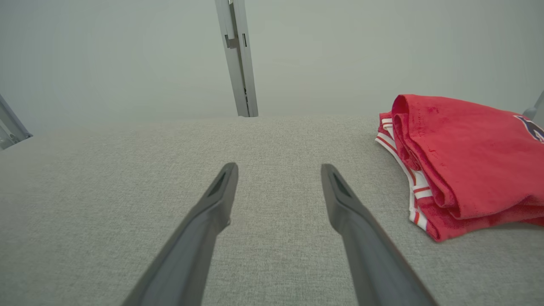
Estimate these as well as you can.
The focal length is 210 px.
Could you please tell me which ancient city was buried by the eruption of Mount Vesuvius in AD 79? Pompeii
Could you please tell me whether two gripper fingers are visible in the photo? Yes, two gripper fingers are visible.
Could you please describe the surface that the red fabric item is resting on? It is resting on a flat, greyish-beige surface with a fine, speckled texture.
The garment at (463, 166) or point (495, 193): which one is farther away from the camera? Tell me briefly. Farther: the garment at (463, 166)
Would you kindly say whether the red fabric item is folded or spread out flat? The red fabric item is folded.
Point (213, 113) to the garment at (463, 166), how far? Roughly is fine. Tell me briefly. Looks like 707 mm.
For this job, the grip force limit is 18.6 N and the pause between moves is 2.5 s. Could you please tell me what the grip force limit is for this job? The grip force limit is 18.6 N.
